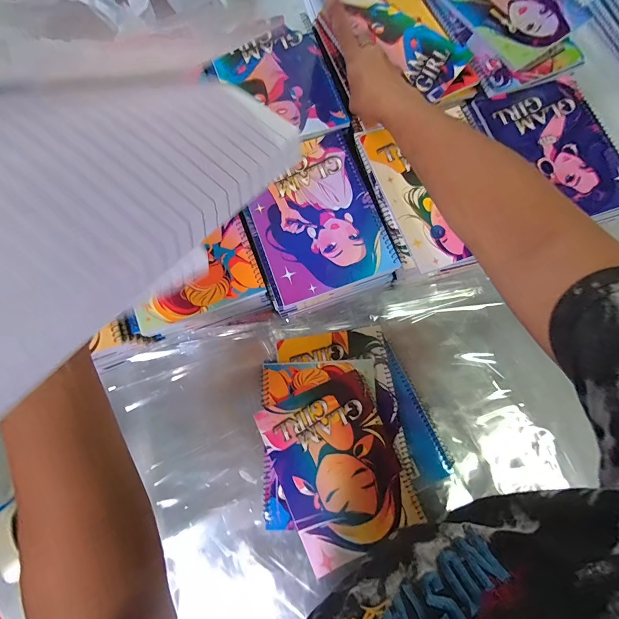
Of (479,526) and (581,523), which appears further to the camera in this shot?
(479,526)

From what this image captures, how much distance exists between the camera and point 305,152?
427 mm

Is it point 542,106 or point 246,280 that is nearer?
point 246,280

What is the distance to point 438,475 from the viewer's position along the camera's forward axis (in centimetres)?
43.7

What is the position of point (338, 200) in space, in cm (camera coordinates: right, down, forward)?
(3.6, -13.4, 41.5)

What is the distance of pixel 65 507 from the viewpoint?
7.73 inches

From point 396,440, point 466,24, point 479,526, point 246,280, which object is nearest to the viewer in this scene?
point 479,526

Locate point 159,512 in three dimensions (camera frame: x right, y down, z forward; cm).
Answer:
(-18.8, 25.4, 42.2)

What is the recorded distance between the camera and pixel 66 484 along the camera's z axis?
0.642ft

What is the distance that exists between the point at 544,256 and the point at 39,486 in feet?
1.14

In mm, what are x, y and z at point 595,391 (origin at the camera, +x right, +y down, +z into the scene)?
(169, 48, 205)

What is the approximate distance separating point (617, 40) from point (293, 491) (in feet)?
2.91

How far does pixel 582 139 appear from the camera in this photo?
44.4cm

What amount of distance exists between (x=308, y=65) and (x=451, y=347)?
43.6 centimetres

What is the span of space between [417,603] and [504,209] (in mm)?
292

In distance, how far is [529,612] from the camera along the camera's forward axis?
19.5cm

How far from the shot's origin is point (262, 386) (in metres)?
0.44

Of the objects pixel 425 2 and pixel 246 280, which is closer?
pixel 246 280

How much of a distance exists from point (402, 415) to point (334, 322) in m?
0.15

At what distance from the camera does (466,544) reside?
258 millimetres

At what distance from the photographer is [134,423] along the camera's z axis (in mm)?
428

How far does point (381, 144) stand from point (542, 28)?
29.9 centimetres

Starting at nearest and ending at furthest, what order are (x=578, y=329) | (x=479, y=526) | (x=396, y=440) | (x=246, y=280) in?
(x=578, y=329) < (x=479, y=526) < (x=246, y=280) < (x=396, y=440)
